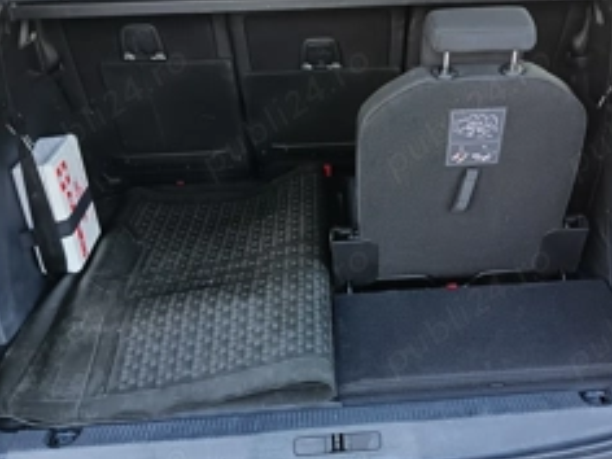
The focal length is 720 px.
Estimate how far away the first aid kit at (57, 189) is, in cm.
150.3
